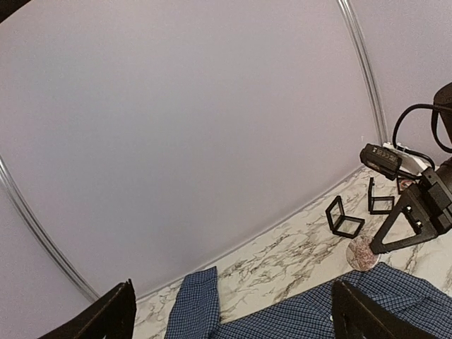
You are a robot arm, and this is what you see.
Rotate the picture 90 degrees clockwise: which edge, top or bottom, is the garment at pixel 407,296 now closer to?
bottom
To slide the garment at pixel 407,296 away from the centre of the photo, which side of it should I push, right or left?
left
